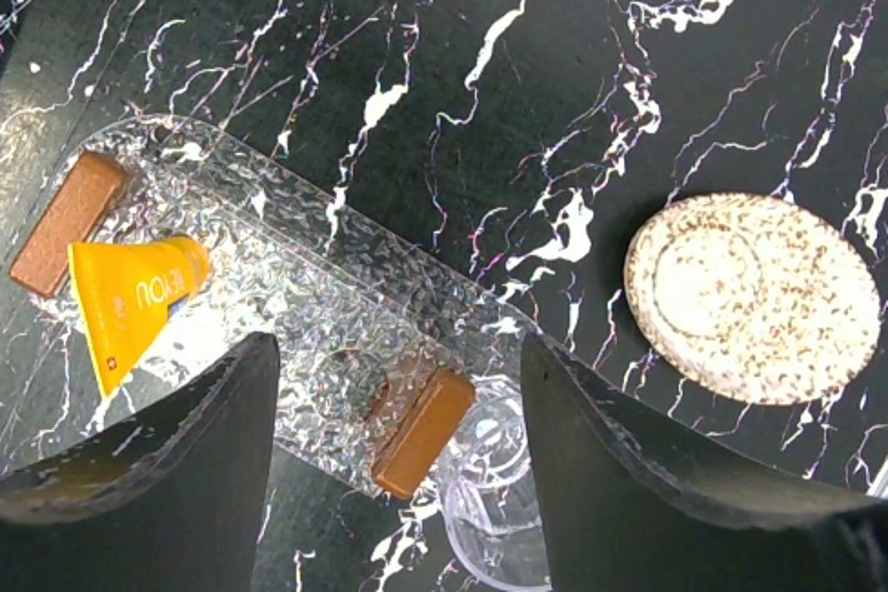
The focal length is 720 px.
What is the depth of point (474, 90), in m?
0.377
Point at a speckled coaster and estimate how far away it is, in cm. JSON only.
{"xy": [750, 294], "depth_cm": 41.1}
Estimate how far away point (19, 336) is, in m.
0.357
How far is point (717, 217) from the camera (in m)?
0.402
